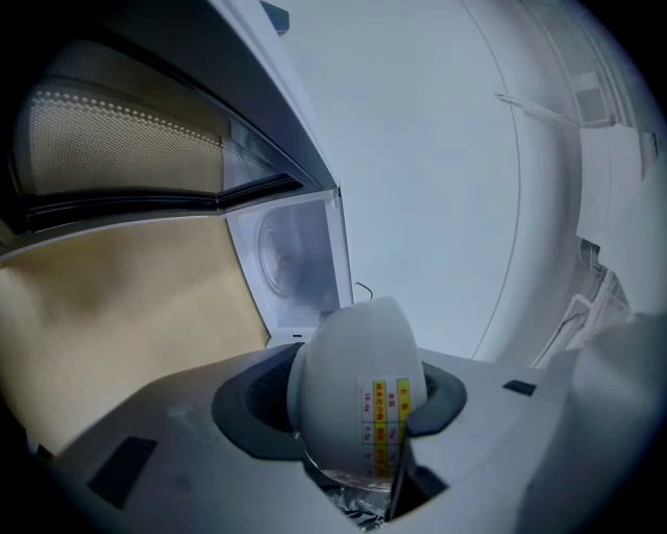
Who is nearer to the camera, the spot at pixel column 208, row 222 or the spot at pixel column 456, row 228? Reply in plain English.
the spot at pixel column 208, row 222
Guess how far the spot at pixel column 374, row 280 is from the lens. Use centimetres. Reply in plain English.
Around 84.3 centimeters.
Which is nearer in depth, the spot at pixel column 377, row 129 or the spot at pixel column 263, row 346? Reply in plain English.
the spot at pixel column 263, row 346
